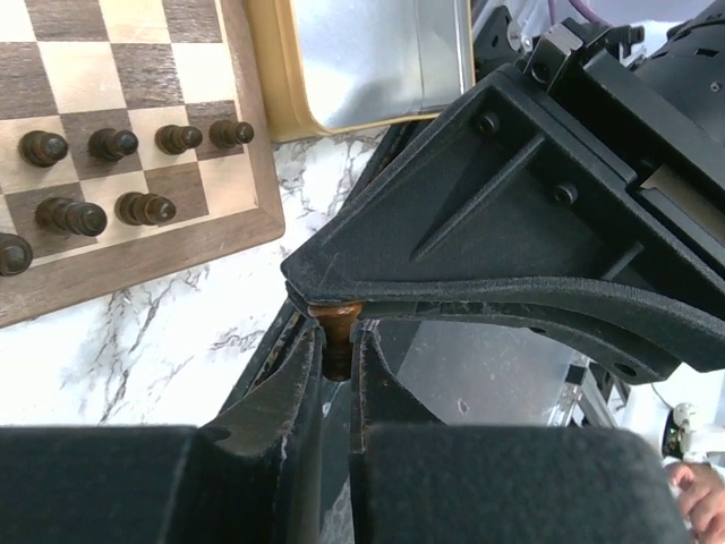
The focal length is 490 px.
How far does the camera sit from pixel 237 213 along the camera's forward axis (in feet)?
0.95

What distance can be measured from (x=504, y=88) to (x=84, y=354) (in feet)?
0.80

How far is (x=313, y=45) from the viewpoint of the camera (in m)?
0.34

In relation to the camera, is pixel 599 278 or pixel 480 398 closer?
pixel 599 278

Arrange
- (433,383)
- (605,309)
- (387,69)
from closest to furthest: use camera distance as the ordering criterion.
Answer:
(605,309) < (387,69) < (433,383)

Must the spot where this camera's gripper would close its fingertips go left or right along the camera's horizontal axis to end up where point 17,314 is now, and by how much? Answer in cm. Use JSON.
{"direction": "left", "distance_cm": 14.7}

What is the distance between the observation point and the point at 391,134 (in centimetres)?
42.0

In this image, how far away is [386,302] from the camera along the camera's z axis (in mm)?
143

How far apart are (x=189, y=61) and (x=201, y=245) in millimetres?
98

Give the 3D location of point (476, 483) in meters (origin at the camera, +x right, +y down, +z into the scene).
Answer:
(0.007, 0.014, 0.031)

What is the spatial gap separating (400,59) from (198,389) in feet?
0.99

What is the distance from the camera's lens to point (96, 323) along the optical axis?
264mm

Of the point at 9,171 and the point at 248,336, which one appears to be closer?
the point at 9,171

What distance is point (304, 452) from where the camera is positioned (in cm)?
8.6

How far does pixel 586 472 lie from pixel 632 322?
0.374 ft

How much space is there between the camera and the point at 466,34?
1.305 feet

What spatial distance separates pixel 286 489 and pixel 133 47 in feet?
0.80

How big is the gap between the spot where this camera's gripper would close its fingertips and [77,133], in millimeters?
169

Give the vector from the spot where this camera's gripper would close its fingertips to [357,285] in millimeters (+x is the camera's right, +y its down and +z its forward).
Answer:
(5, -17, -13)

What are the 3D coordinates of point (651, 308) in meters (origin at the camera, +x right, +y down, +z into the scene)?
(0.072, 0.009, 0.121)

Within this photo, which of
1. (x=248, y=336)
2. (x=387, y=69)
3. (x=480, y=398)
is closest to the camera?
(x=248, y=336)

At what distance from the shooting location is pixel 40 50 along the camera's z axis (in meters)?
0.21

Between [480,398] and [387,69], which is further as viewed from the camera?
[480,398]

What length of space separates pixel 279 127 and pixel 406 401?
0.813 ft

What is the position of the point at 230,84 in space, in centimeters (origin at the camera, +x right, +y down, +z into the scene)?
(-7.5, -10.6, 27.8)

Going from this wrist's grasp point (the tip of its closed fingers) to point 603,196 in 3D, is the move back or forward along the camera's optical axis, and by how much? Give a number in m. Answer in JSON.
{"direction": "back", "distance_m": 0.022}

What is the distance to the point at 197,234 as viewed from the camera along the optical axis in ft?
0.90
